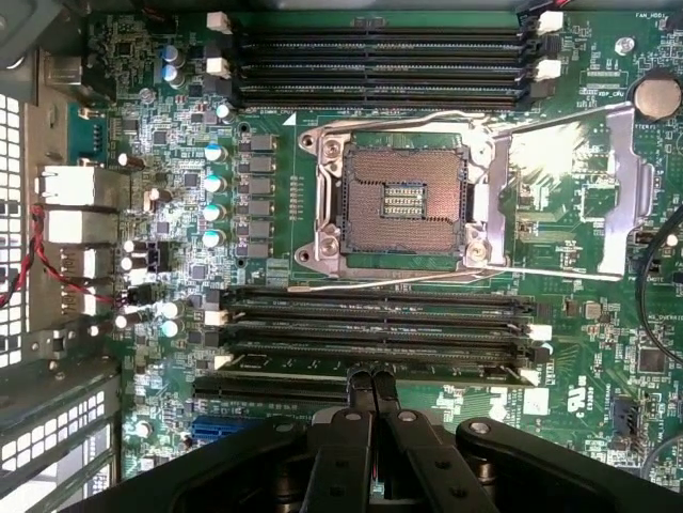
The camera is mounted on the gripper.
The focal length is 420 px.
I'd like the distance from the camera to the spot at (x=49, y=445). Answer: 16.9 cm
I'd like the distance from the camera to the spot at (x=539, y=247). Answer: 19.8 cm
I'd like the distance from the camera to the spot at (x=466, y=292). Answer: 20.0 cm
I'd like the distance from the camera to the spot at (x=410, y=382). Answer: 18.9 cm
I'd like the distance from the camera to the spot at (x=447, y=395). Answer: 20.5 cm
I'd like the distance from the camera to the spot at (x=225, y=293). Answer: 19.6 cm
